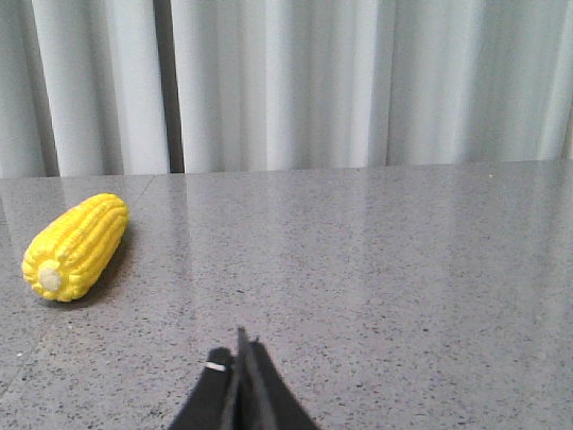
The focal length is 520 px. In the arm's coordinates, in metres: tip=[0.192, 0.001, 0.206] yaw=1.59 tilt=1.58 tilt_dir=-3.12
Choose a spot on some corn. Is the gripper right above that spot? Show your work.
Corn: pixel (77, 245)
Going straight down, the gripper lands: below the image
Offset right in the image ~ -0.114 m
Offset up in the image ~ 0.238 m
Image right, in the arm's axes = (cos(yaw), sin(yaw)) = (cos(1.59), sin(1.59)) = (-0.019, 1.000)
Image up, in the arm's axes = (-sin(yaw), cos(yaw)) = (-1.000, -0.019)
Move = offset right * image right + offset up * image up = -0.114 * (-0.019, 1.000) + 0.238 * (-1.000, -0.019) = (-0.236, -0.119) m
New position = tip + move = (0.192, 0.001) + (-0.236, -0.119) = (-0.044, -0.118) m
Length of the move = sqrt((-0.236)**2 + (-0.119)**2) = 0.264 m
Lined up (within 0.02 m)? 0.264 >= 0.02, so no
